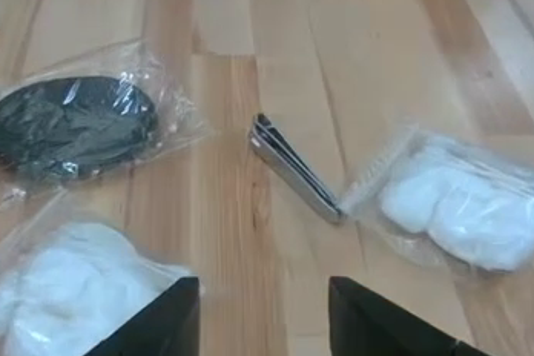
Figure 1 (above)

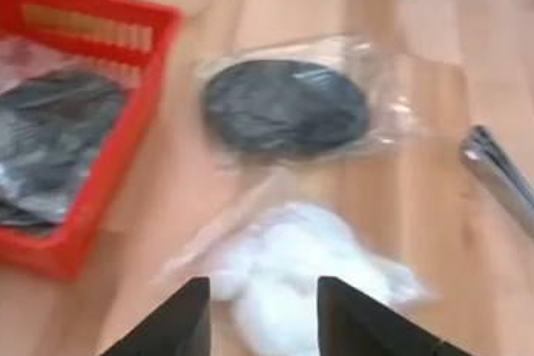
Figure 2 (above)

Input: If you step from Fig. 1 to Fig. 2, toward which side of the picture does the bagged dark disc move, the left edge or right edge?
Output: Right edge.
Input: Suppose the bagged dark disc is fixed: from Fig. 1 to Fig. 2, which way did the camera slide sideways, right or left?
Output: Left.
